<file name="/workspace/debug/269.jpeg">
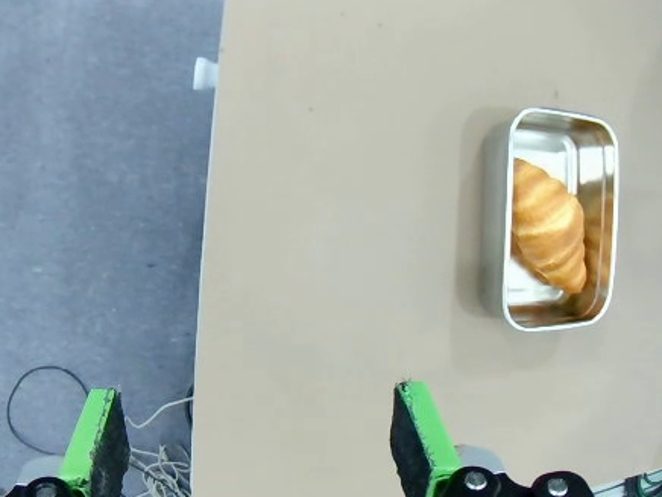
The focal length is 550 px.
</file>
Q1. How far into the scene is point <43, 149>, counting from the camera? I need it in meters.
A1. Approximately 1.187 meters.

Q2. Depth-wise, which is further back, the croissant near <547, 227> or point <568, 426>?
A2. Point <568, 426>.

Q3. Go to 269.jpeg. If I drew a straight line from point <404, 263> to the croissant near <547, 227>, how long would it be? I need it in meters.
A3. Approximately 0.127 meters.

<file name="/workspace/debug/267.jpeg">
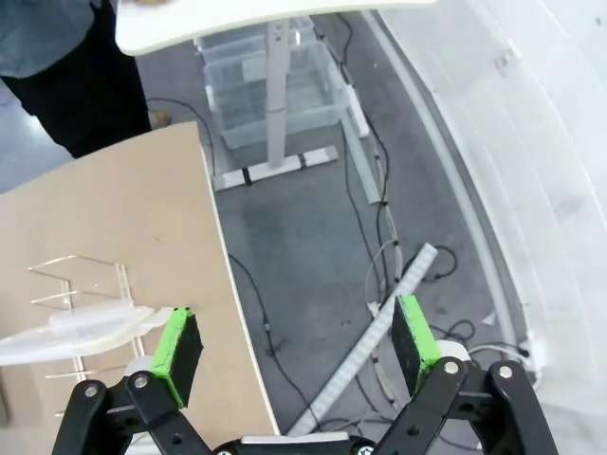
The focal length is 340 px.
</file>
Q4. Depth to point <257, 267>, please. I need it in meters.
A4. Approximately 1.396 meters.

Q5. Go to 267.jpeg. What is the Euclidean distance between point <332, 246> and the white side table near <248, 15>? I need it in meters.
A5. Approximately 1.023 meters.

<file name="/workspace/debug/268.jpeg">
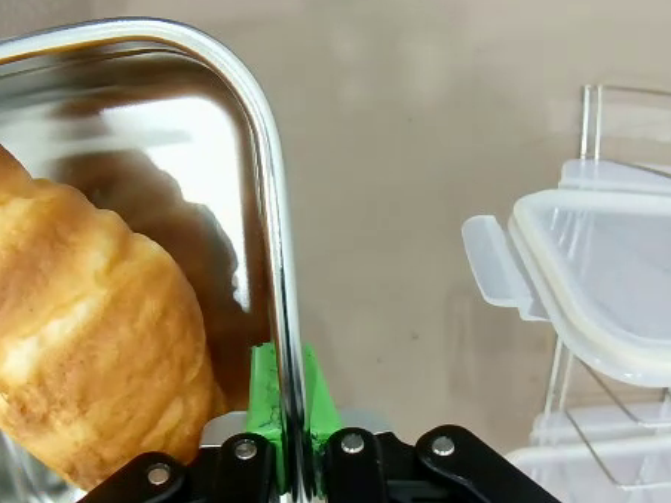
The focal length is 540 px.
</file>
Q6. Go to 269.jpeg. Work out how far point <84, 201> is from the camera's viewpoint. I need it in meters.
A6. Approximately 1.228 meters.

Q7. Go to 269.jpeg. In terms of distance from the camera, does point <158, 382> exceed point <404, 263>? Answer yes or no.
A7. Yes.

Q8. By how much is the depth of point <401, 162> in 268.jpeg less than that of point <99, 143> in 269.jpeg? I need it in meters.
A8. 0.942 meters.

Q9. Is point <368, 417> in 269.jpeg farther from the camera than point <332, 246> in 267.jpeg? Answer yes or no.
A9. No.

